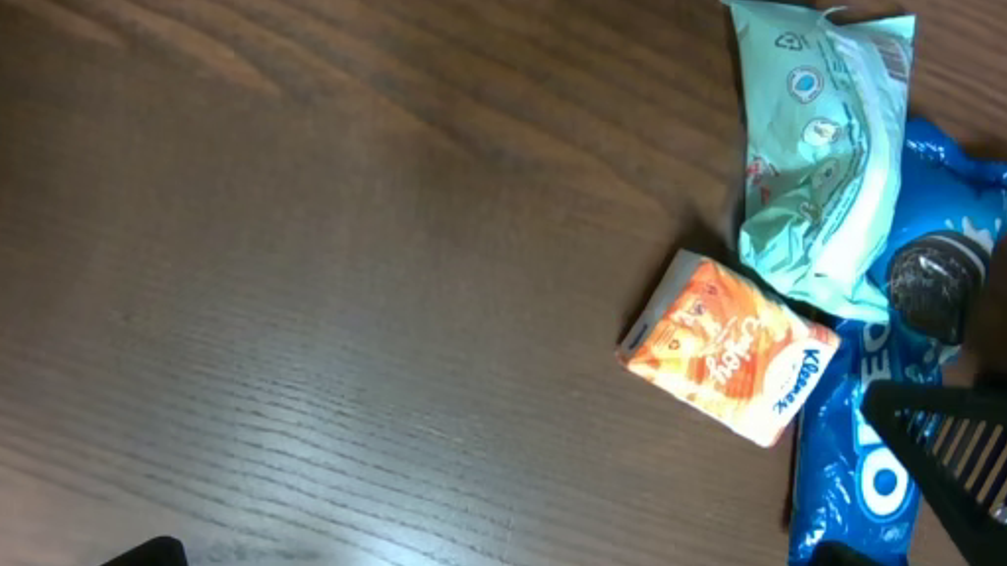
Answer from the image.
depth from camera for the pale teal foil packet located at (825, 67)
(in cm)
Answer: Approximately 22.8 cm.
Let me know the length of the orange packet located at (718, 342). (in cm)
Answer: Approximately 7.4 cm.
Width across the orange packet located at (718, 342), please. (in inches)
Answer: Approximately 2.0 in.
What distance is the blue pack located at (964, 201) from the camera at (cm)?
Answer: Approximately 24.1 cm.
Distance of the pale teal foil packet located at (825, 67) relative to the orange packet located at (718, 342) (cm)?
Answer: Approximately 10.6 cm.
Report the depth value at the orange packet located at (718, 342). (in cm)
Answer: Approximately 24.7 cm.
